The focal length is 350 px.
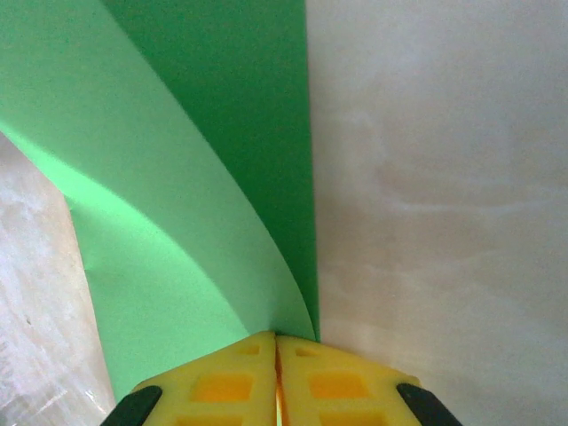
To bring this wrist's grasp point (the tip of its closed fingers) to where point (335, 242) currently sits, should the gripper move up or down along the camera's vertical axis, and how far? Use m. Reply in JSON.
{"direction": "up", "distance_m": 0.030}

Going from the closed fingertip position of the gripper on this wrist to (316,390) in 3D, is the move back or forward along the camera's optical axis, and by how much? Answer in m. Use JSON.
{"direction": "back", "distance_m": 0.027}

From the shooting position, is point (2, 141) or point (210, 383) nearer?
point (210, 383)

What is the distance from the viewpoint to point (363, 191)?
0.205 ft

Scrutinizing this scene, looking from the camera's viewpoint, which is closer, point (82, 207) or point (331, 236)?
point (331, 236)

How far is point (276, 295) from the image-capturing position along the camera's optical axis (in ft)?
0.270

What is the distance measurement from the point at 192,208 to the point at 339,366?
0.050 meters

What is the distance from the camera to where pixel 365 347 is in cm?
7.3

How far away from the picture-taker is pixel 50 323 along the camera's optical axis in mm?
169

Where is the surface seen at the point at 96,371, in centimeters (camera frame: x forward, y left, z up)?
(15.8, 8.6, -7.1)

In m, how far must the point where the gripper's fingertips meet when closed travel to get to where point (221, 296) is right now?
0.022

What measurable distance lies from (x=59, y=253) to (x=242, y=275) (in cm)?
9.4

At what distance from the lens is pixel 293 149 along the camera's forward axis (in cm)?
6.7

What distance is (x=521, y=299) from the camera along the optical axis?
0.054m

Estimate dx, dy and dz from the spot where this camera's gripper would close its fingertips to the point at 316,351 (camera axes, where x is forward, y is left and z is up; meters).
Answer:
(-0.017, -0.006, 0.006)

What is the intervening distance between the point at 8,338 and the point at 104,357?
0.118 metres

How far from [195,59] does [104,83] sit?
0.033 m

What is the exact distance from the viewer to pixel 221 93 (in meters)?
0.072

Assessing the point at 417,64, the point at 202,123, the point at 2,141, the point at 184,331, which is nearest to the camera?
the point at 417,64

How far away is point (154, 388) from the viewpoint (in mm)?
62

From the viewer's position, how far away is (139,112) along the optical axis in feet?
0.282

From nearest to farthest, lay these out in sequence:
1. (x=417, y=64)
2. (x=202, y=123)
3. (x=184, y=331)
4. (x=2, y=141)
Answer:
(x=417, y=64)
(x=202, y=123)
(x=184, y=331)
(x=2, y=141)

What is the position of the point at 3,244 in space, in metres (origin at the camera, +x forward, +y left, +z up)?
(0.169, 0.137, -0.014)

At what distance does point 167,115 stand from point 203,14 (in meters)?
0.024

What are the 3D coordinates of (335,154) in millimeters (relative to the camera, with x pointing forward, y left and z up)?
(63, -9, 11)

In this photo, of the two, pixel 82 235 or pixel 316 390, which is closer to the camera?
pixel 316 390

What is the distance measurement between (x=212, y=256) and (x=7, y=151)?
105 millimetres
